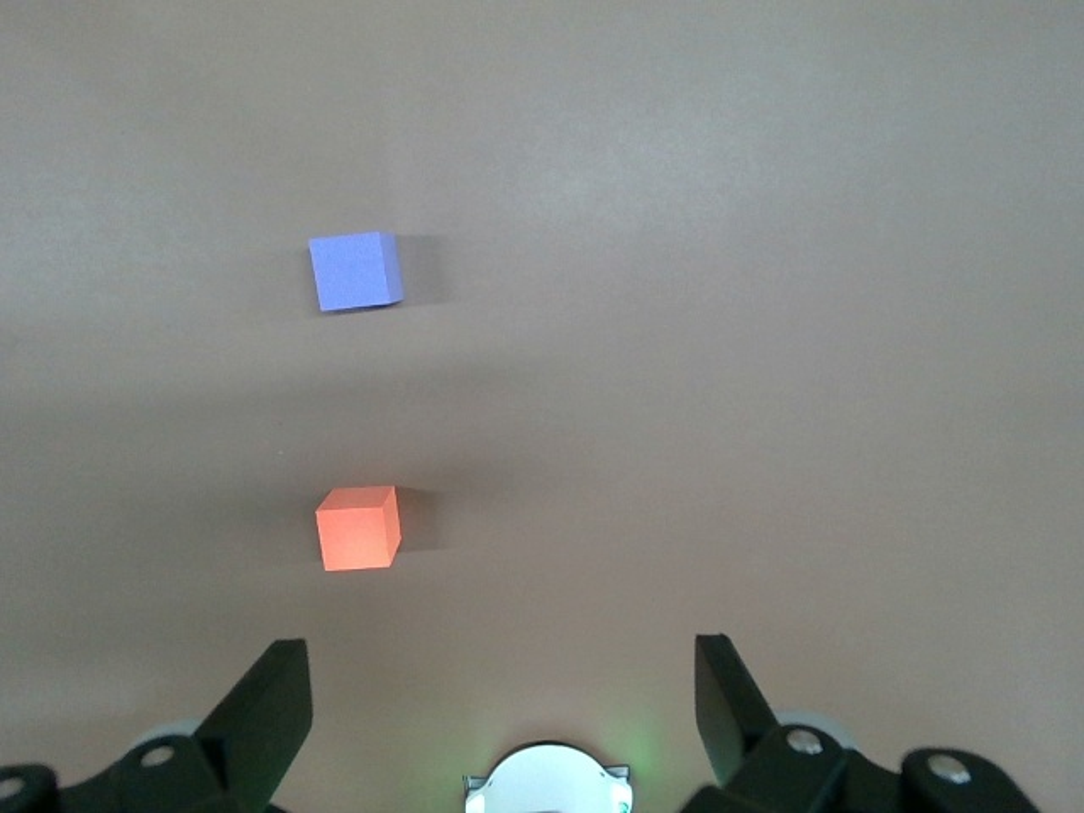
the orange block at pixel (x=356, y=517) camera depth	60cm
the orange block at pixel (x=356, y=517) / the sky-blue block at pixel (x=356, y=266) distance	22cm
